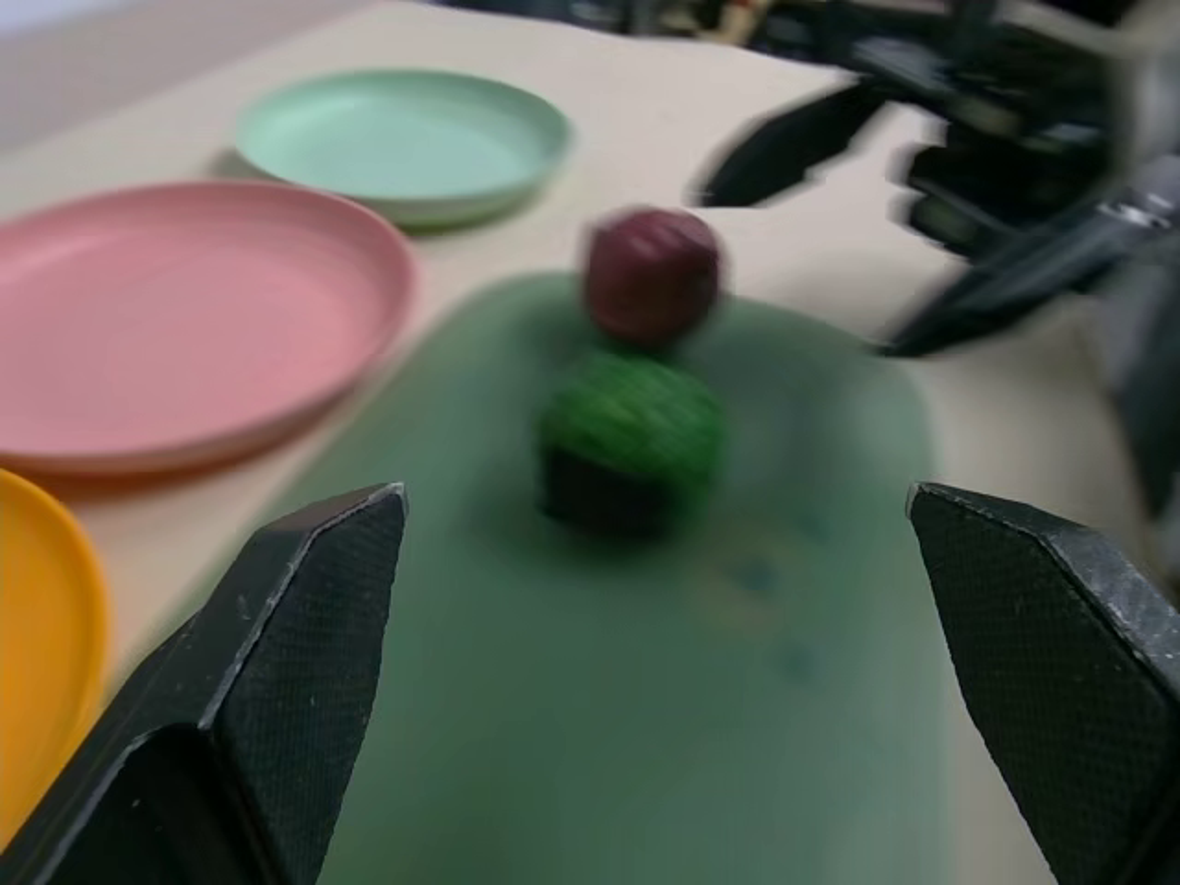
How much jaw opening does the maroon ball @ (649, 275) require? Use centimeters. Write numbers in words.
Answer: five centimetres
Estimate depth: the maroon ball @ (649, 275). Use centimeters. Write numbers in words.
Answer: twenty-seven centimetres
